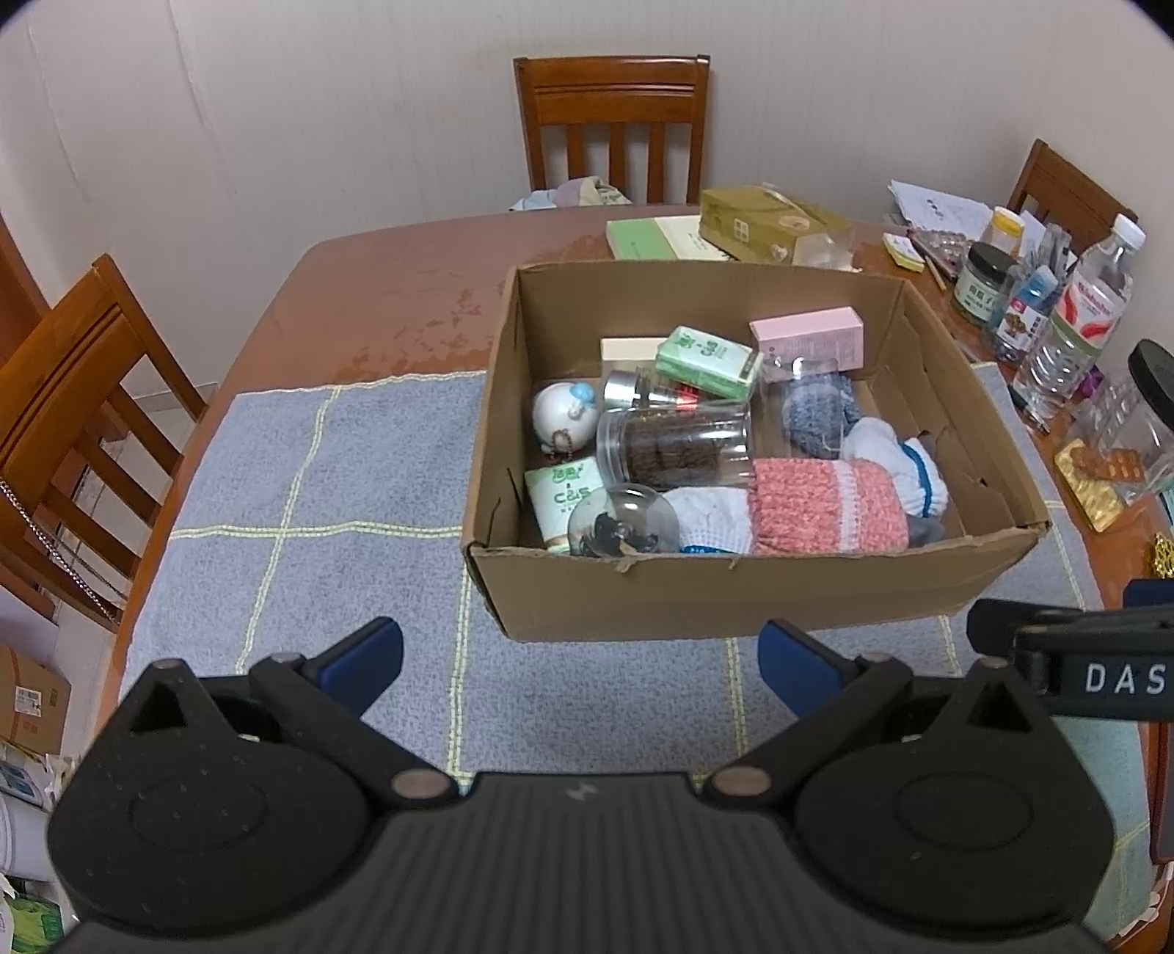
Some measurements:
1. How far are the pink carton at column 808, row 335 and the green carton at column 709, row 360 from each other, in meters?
0.083m.
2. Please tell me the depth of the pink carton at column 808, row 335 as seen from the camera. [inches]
13.7in.
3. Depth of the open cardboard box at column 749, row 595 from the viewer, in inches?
9.4in.
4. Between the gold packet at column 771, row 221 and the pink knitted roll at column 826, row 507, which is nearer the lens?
The pink knitted roll.
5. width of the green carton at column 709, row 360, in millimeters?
67mm.
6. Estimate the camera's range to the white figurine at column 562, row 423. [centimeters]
34.4cm.
